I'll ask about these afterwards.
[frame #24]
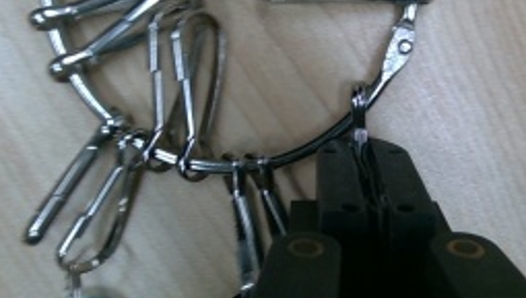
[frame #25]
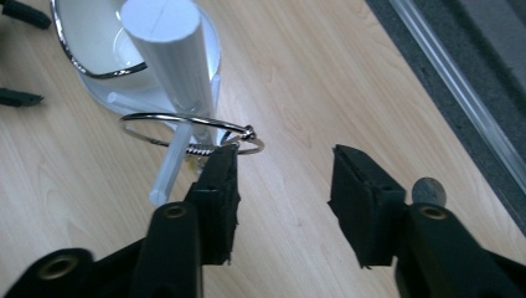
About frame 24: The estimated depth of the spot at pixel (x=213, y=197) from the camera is 11.4 cm.
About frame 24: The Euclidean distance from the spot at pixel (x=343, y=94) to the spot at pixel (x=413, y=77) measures 1.7 cm.
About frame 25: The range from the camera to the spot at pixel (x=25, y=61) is 31.3 cm.
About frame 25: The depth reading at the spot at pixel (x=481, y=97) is 110.1 cm.
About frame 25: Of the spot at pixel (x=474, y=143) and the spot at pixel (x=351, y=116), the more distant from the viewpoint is the spot at pixel (x=474, y=143).
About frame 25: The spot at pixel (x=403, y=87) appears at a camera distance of 36.9 cm.
